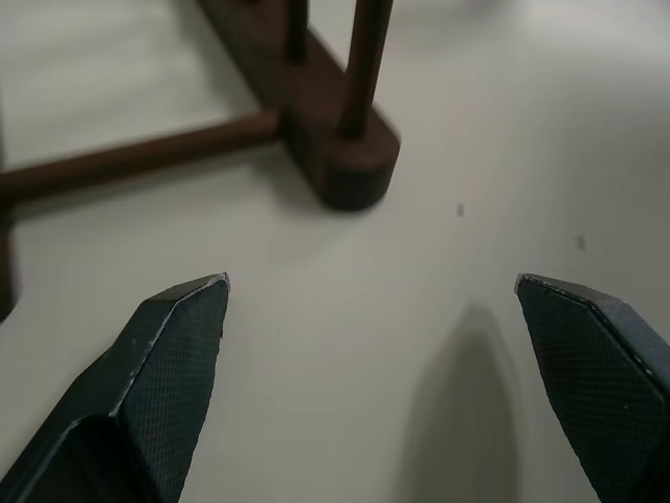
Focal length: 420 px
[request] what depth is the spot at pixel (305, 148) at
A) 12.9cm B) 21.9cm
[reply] A
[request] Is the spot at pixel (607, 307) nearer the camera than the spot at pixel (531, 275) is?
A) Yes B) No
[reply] A
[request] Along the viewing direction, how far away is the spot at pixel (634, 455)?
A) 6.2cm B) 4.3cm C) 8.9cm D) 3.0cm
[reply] A
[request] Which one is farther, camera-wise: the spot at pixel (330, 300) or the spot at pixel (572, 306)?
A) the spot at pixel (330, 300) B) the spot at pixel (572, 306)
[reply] A
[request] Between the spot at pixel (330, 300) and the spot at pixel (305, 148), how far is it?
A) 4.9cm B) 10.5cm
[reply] A
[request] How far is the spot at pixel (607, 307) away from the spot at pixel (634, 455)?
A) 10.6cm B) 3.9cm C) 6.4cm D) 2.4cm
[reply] D
